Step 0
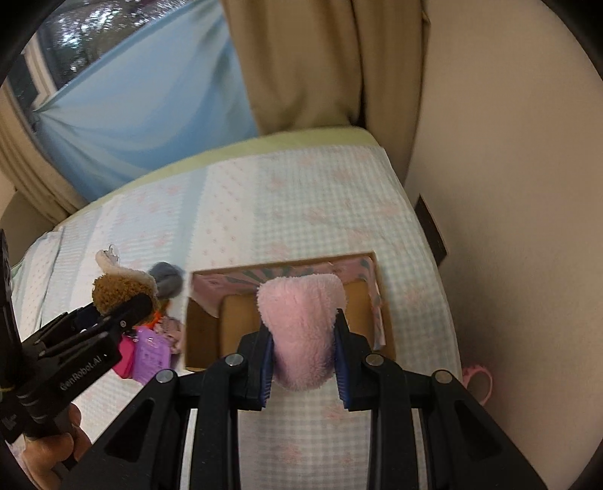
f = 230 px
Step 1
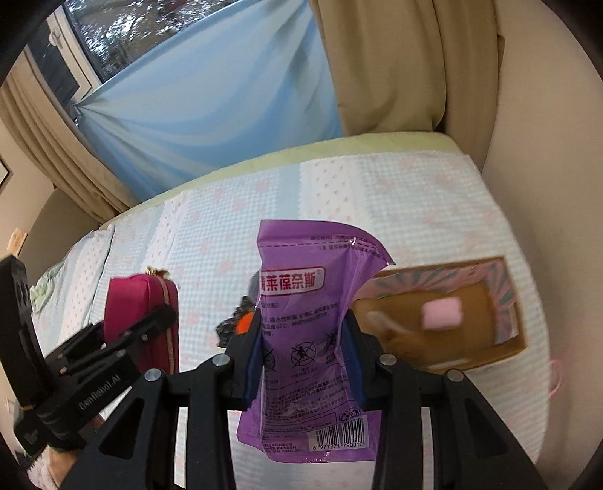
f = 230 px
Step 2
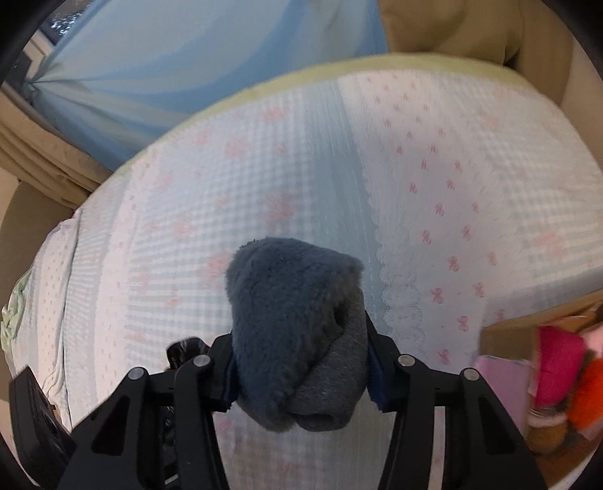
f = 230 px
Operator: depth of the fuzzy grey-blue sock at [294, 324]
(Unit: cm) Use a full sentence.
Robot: The fuzzy grey-blue sock at [294, 324] has a depth from the camera of 8.0 cm.
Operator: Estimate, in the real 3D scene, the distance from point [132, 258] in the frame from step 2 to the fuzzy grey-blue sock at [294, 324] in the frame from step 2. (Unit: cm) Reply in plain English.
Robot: Straight-line distance, point [132, 258] in the frame from step 2 to the fuzzy grey-blue sock at [294, 324] in the frame from step 2: 41.1 cm.
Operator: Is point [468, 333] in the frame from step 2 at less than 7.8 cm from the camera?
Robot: No
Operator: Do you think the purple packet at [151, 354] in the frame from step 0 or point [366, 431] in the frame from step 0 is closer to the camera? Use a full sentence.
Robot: Comparing the purple packet at [151, 354] in the frame from step 0 and point [366, 431] in the frame from step 0, the smaller distance from the camera belongs to point [366, 431] in the frame from step 0.
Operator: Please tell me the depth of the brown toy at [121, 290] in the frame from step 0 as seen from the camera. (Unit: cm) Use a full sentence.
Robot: From the lens, the brown toy at [121, 290] in the frame from step 0 is about 12.6 cm away.
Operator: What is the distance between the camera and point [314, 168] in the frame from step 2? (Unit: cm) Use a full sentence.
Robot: The depth of point [314, 168] in the frame from step 2 is 27.1 cm.
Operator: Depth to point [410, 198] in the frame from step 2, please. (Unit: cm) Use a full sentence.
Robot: The distance from the camera to point [410, 198] in the frame from step 2 is 22.0 cm.
